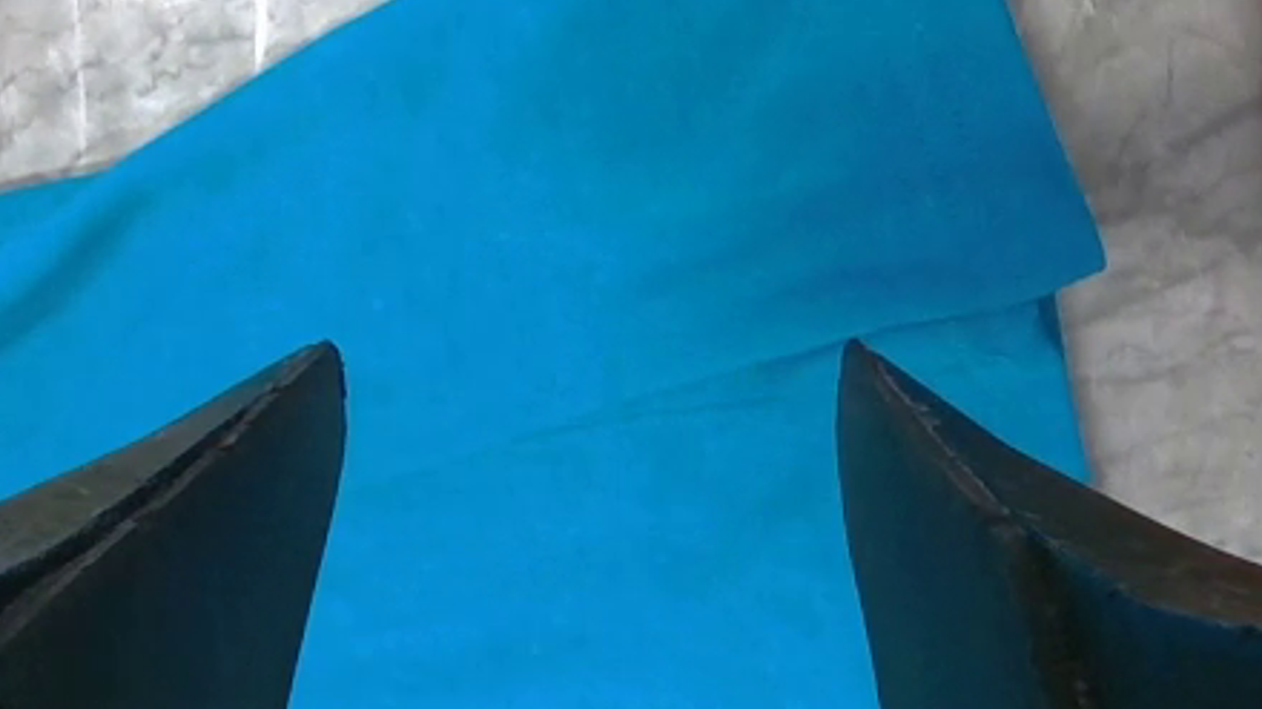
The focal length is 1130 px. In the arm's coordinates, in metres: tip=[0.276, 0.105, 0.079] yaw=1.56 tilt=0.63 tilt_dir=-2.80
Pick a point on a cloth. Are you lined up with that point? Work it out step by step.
Cloth: pixel (707, 127)
Where the gripper would land if lowered vertically: (688, 236)
Gap right in the image ~ 0.003 m
Gap up in the image ~ 0.021 m
Image right, in the arm's axes = (cos(yaw), sin(yaw)) = (cos(1.56), sin(1.56)) = (0.011, 1.000)
Image up, in the arm's axes = (-sin(yaw), cos(yaw)) = (-1.000, 0.011)
Move = gap right * image right + gap up * image up = 0.003 * (0.011, 1.000) + 0.021 * (-1.000, 0.011) = (-0.021, 0.003) m
Target = tip + move = (0.276, 0.105) + (-0.021, 0.003) = (0.255, 0.108) m
Length of the move = sqrt((-0.021)**2 + 0.003**2) = 0.021 m
Lined up (within 0.02 m)? 0.021 >= 0.02, so no
